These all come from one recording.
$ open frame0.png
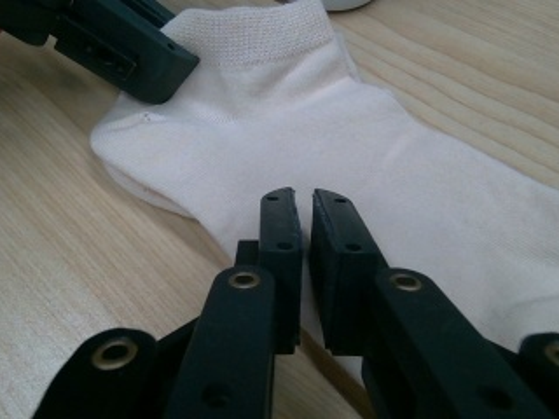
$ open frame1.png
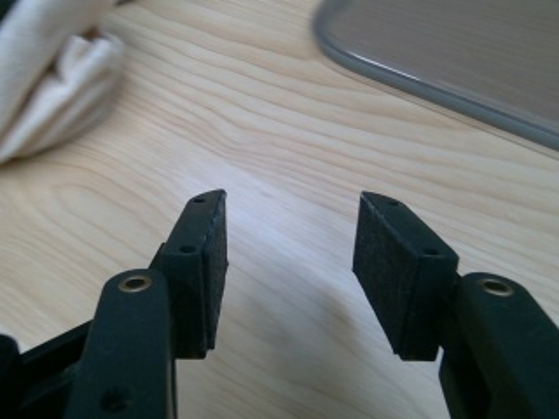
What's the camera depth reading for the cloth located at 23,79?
Roughly 5.4 in.

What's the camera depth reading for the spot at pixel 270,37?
Its depth is about 7.6 in.

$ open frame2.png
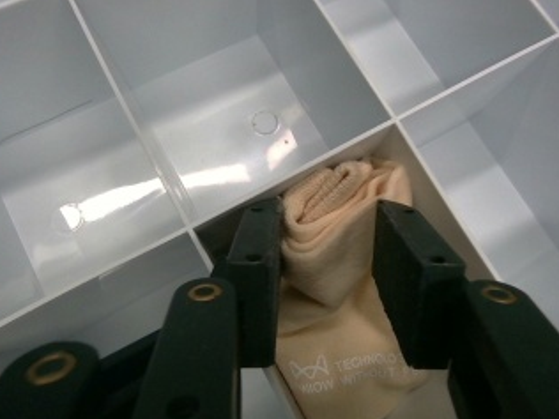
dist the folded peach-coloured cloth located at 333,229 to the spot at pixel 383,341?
Estimated: 1.9 in.

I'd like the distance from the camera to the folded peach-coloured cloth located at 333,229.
Estimated at 3.6 in.

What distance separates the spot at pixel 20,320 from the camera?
The depth is 3.6 in.

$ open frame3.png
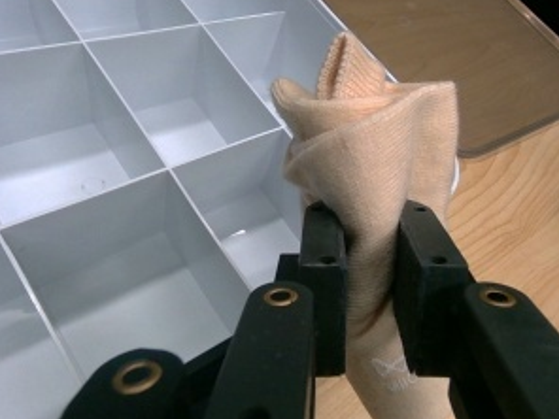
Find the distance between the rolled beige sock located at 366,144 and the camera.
I'd estimate 3.3 in.

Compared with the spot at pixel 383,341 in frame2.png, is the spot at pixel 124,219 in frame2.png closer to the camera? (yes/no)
no

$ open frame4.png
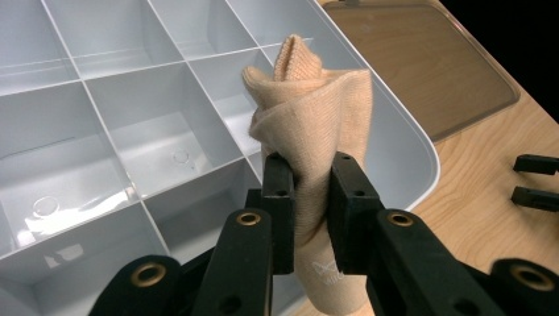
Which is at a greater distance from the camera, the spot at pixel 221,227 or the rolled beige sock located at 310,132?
The spot at pixel 221,227 is farther.

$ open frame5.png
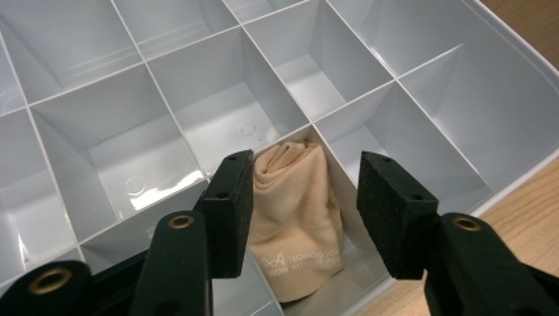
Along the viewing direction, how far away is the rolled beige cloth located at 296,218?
Maybe 6.2 in.

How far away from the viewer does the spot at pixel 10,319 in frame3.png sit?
I'd estimate 7.2 in.

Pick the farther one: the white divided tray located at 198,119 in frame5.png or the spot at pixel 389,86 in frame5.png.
That's the white divided tray located at 198,119 in frame5.png.

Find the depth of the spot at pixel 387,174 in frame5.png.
The camera is 3.3 in from the spot at pixel 387,174 in frame5.png.

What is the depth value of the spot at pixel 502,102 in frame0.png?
The camera is 5.6 in from the spot at pixel 502,102 in frame0.png.

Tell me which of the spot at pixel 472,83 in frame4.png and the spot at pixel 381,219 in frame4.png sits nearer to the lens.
The spot at pixel 381,219 in frame4.png, I think.

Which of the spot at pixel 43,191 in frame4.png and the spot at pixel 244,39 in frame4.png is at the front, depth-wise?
The spot at pixel 43,191 in frame4.png is closer to the camera.

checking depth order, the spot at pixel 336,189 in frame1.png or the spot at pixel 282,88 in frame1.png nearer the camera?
Closer: the spot at pixel 336,189 in frame1.png

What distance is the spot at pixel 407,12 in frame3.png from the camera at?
The spot at pixel 407,12 in frame3.png sits about 16.3 in away.

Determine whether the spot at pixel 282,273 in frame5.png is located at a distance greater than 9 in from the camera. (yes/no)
no

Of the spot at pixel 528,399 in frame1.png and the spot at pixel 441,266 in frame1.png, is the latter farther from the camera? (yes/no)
yes

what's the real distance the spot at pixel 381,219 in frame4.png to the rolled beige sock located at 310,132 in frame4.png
I'd say 1.3 in.

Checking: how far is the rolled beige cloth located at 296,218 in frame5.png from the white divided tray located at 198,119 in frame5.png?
I'd say 4.2 in.

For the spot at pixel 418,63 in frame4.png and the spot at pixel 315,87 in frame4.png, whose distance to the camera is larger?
The spot at pixel 418,63 in frame4.png is further.

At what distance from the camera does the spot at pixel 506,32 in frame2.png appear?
It's about 5.0 in away.

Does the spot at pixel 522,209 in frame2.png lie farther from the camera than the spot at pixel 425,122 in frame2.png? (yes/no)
yes

